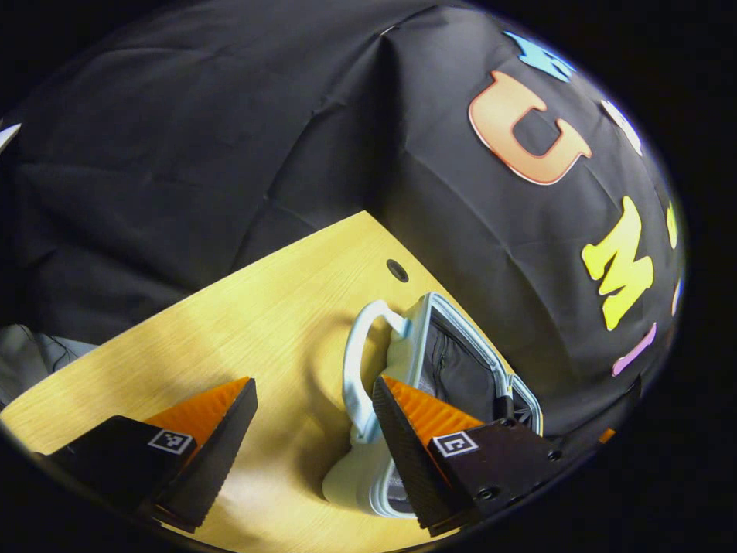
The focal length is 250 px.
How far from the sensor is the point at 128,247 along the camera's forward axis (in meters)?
0.375

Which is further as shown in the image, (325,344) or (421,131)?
(421,131)

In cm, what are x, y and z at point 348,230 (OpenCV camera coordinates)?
(-3.2, -8.8, 41.2)

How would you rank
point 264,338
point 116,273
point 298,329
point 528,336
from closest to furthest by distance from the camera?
point 264,338 < point 298,329 < point 116,273 < point 528,336

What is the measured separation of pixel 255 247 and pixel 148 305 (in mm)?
374

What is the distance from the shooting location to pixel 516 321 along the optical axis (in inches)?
22.01

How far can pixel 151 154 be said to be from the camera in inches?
10.79

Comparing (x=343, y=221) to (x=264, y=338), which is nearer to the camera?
(x=264, y=338)

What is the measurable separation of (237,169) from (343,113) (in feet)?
0.904

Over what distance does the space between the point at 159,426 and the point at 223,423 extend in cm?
2.9

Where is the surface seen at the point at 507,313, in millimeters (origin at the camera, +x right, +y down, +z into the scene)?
(362, 102, 559)

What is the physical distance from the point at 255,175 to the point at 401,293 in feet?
1.369

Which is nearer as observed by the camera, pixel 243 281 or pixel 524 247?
pixel 243 281

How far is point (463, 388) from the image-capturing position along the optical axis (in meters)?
0.249

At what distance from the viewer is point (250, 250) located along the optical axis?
62.9cm

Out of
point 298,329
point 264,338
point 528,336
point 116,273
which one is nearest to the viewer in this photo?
point 264,338

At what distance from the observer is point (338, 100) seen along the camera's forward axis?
407mm

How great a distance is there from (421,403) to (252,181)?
1.825 ft

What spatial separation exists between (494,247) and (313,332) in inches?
18.51

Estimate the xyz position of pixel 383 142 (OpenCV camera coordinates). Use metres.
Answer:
(0.048, -0.330, 0.471)

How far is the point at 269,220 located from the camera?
22.84 inches

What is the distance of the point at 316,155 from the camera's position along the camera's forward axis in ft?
1.624

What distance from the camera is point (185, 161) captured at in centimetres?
33.5
